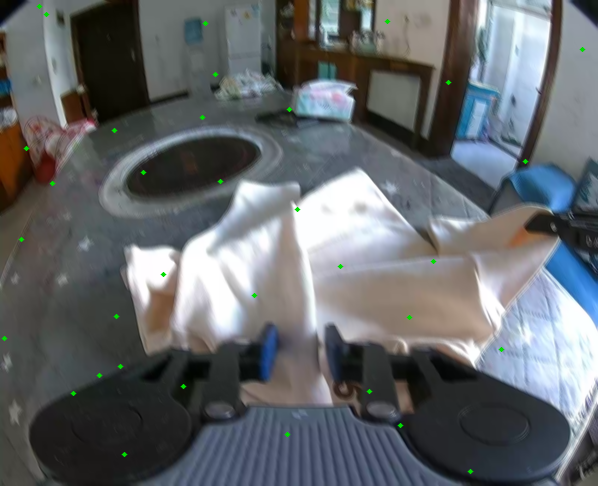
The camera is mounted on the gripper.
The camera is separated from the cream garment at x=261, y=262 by 19 cm.
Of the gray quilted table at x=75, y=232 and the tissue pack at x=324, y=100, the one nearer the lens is the gray quilted table.
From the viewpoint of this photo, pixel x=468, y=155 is 214 cm away.
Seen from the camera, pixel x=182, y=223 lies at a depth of 29 cm.
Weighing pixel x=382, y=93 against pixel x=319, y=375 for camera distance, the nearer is pixel x=319, y=375.
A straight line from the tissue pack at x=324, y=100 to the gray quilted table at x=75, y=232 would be 51 cm long.
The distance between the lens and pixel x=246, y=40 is 280 cm.
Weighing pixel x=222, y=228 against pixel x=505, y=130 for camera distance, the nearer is pixel x=222, y=228.
